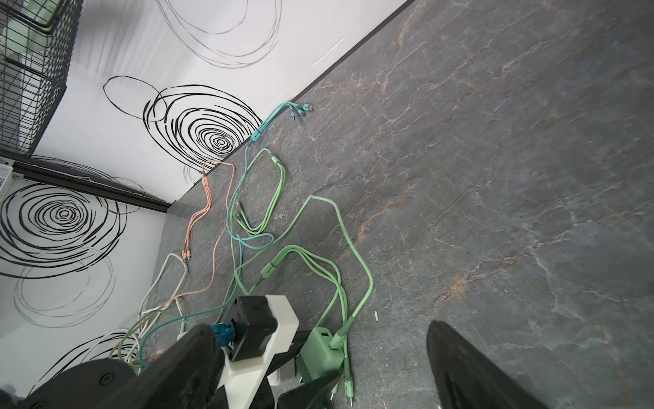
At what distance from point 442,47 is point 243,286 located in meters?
0.449

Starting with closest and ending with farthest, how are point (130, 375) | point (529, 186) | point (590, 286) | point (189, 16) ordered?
point (130, 375) → point (590, 286) → point (529, 186) → point (189, 16)

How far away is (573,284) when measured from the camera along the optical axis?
6.36 inches

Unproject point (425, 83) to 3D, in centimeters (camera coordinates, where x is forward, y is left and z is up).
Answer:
(28.3, -13.1, 13.8)

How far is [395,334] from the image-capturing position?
0.745 feet

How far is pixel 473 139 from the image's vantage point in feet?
0.757

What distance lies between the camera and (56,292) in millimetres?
622

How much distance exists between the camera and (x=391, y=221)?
0.263 meters

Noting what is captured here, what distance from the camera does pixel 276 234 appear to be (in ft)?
1.280

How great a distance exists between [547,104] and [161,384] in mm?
306

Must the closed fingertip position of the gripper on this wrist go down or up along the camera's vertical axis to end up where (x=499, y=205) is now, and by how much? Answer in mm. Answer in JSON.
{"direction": "up", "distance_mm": 49}

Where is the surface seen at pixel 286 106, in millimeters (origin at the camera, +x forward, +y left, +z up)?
(488, 71, 192)

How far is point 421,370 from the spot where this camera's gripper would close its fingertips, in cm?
17.0

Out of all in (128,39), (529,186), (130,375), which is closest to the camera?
(130,375)

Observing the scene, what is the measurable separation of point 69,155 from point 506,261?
1016mm

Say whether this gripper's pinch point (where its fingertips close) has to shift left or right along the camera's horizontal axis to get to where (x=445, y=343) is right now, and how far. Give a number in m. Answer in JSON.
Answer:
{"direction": "right", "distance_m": 0.046}

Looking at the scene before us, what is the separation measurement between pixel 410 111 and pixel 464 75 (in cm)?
6.3

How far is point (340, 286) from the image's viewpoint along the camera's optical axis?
28.1 cm

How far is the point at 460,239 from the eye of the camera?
0.214 m

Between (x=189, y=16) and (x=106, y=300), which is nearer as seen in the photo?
(x=189, y=16)

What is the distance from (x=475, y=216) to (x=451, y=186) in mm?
35

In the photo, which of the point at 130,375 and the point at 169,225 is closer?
the point at 130,375

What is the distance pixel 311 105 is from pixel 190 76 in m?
0.267

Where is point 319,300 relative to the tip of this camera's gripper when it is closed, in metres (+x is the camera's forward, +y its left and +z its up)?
(0.203, 0.000, -0.068)

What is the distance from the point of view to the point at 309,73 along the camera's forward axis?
1.532ft

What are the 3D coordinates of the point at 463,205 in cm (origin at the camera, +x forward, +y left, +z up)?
(22.0, -13.8, -0.2)

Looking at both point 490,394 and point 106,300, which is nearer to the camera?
point 490,394
